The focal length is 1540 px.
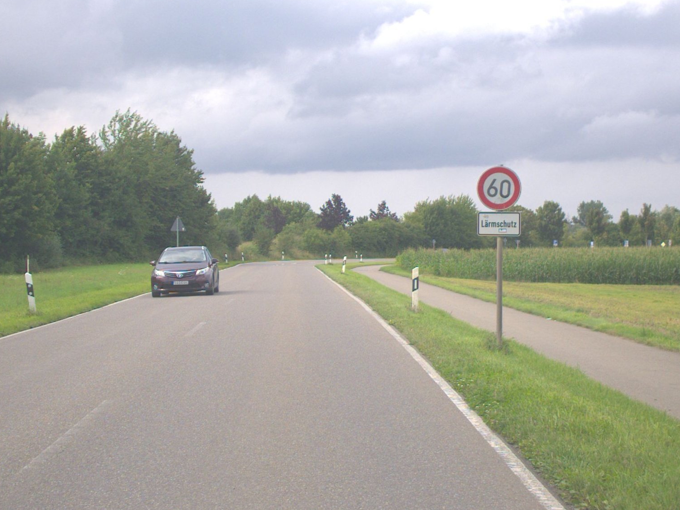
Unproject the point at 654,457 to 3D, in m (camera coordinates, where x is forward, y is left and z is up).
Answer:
(10.69, -2.17, -1.39)

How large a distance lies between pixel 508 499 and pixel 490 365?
816 cm

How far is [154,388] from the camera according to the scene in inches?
603

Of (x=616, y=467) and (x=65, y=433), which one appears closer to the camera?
(x=616, y=467)

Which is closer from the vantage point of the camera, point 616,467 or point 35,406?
point 616,467

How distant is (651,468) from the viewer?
10.2 meters

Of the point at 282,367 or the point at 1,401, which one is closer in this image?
the point at 1,401

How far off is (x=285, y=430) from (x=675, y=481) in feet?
11.7

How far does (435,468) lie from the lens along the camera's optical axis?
10107mm

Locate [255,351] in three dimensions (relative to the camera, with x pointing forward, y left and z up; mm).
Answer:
(19998, 1093, -1250)

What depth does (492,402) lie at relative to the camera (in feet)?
44.3

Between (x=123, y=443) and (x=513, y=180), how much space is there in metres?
10.7

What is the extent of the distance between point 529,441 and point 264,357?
8147mm

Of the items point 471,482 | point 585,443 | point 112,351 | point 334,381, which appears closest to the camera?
point 471,482

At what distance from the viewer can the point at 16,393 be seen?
49.4 feet

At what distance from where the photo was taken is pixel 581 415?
13.0 metres

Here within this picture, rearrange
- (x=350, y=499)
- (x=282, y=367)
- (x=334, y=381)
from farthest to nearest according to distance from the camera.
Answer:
(x=282, y=367)
(x=334, y=381)
(x=350, y=499)

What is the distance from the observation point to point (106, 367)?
1816cm

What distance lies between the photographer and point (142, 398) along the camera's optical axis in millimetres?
14428

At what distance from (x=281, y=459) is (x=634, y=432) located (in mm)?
3145

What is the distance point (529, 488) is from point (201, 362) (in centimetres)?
940

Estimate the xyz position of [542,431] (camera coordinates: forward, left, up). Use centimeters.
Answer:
(1148, -151, -130)

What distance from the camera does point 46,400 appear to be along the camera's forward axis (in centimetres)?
1435
